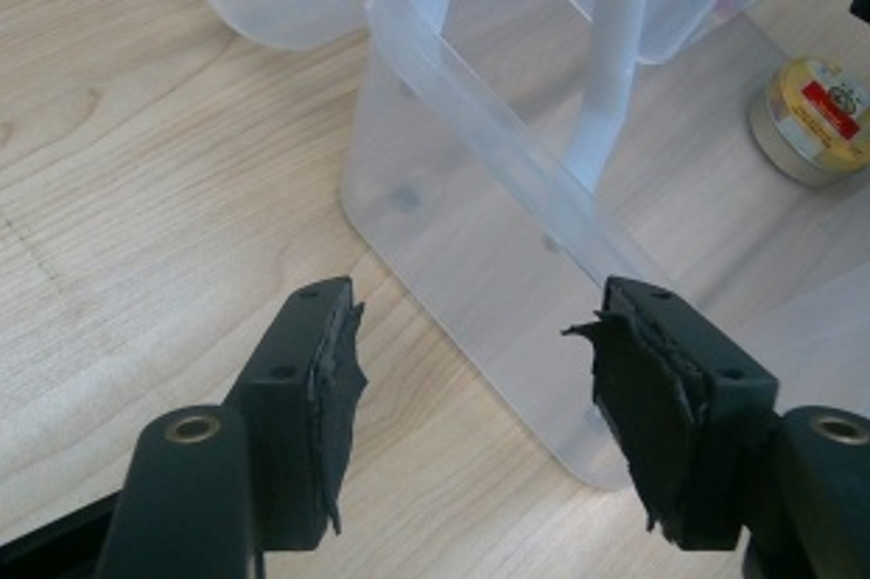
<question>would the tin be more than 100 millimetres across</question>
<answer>No.</answer>
